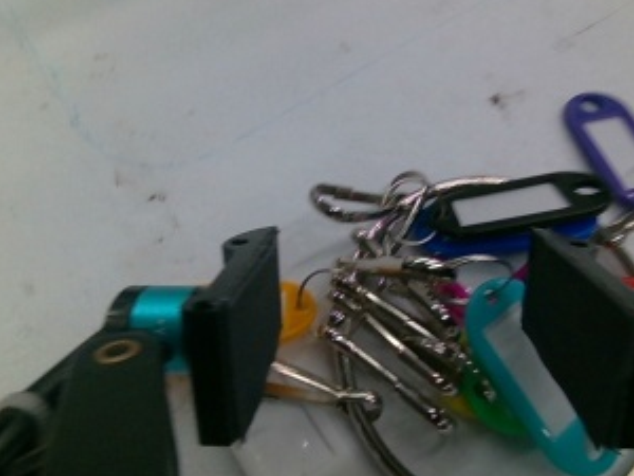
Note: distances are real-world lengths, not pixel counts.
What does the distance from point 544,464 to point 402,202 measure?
0.073 m

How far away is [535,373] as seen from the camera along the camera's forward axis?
10.0 centimetres

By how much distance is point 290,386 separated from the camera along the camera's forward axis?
112 mm

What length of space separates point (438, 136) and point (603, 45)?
0.257 ft

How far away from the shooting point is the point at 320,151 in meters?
0.148

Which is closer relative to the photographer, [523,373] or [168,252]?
[523,373]

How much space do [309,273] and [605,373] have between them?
80 millimetres

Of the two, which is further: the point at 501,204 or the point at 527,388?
the point at 501,204

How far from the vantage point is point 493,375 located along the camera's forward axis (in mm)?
99

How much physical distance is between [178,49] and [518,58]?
123mm

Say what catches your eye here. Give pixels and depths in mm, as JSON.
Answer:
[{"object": "key tags", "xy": [518, 206], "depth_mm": 119}]

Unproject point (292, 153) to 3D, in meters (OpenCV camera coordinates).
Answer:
(-0.007, -0.027, 0.148)

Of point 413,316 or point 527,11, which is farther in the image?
point 527,11

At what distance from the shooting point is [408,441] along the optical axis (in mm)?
106

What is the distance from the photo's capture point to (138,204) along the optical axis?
0.143 m

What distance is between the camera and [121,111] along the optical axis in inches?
6.29

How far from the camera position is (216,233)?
137 mm

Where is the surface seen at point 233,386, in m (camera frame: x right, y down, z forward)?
(-0.013, 0.023, 0.072)
